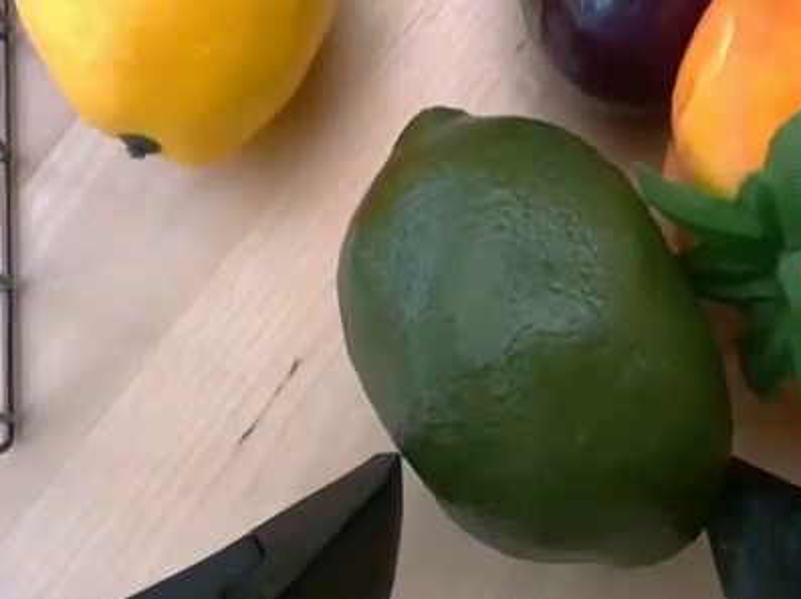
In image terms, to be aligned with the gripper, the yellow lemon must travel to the right.
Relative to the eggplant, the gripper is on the left.
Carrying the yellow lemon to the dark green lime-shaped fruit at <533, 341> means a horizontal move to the right in the frame.
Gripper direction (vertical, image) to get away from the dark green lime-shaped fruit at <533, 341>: down.
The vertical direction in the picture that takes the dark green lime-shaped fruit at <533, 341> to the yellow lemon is up.
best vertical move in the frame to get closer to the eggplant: up
